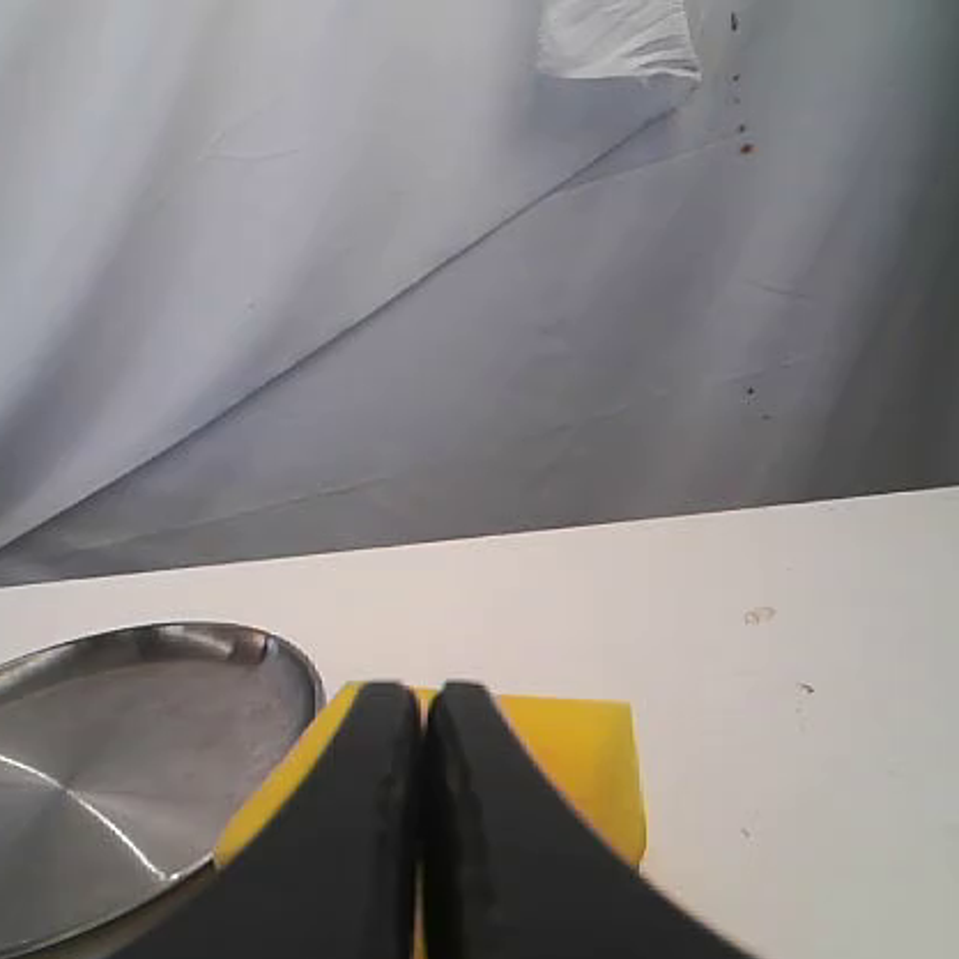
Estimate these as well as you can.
- How much reach is still needed along the approach axis to get level with the sponge located at (x=589, y=760) in m? Digits only.
= 0.235
- Is the sponge located at (x=589, y=760) to the gripper's left or to its right?
= right
